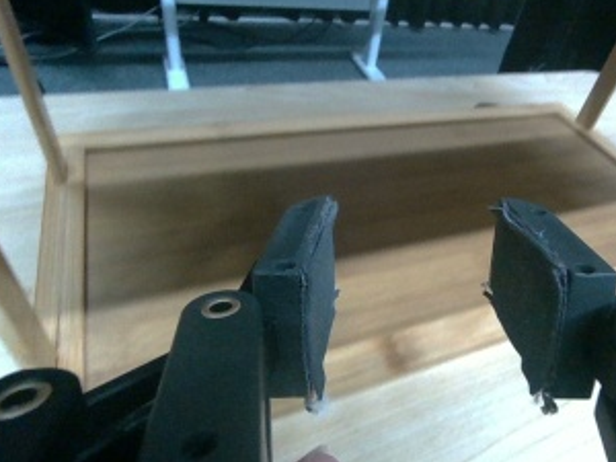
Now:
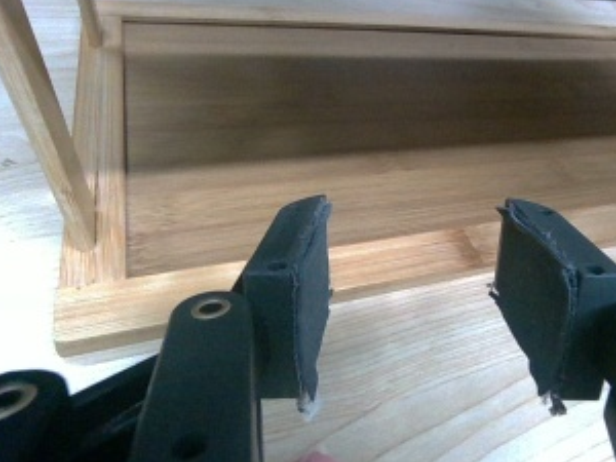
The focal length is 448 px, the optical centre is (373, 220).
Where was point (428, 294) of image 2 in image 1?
[360, 402]
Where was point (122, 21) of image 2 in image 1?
[85, 152]
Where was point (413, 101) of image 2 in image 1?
[353, 205]
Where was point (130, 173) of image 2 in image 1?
[89, 311]
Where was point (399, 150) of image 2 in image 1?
[337, 258]
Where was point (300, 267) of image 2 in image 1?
on the gripper
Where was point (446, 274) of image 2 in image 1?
[375, 382]
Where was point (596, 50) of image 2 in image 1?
[526, 129]
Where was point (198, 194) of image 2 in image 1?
[151, 325]
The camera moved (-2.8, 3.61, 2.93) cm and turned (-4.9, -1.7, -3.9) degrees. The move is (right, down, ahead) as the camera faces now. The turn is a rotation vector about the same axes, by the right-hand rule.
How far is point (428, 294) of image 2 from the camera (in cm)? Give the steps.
Match in image 1: (360, 402)
Lens distortion: small
Corrected for the turn = (360, 402) rotated by (4.9, 1.7, 3.9) degrees = (363, 358)
Parallax in x = 363 - 428 = -65 px
Pixels from centre = 363 - 373 = -10 px
Depth = (focal length · move right - pixels from centre · move ahead) / parallax = (448 · (-2.8) - (-10) · 2.93) / (-65) = (-1254.4 - (-29.3)) / (-65) = -1225.1 / (-65) = 18.8 cm
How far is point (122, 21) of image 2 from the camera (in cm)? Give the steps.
Match in image 1: (85, 152)
Lens distortion: small
Corrected for the turn = (85, 152) rotated by (4.9, 1.7, 3.9) degrees = (105, 95)
Parallax in y = 95 - 21 = 74 px
Pixels from centre = 95 - 220 = -125 px
Depth = (focal length · move down - pixels from centre · move ahead) / parallax = (448 · 3.61 - (-125) · 2.93) / 74 = (1617.28 - (-366.25)) / 74 = 1983.53 / 74 = 26.8 cm
